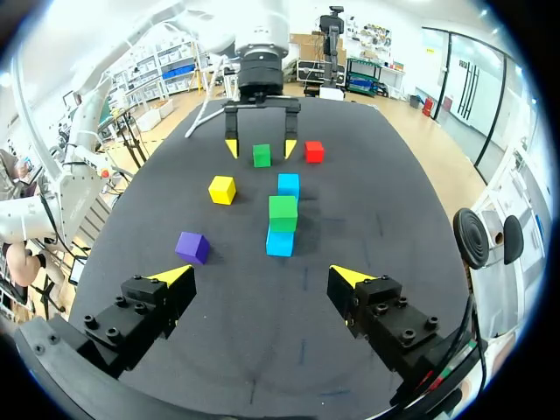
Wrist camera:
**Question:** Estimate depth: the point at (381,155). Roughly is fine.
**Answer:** I'd say 35 cm.

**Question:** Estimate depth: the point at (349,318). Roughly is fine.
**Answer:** I'd say 7 cm.

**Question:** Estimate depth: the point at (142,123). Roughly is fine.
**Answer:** I'd say 224 cm.

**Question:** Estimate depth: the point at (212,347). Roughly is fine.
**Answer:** I'd say 15 cm.

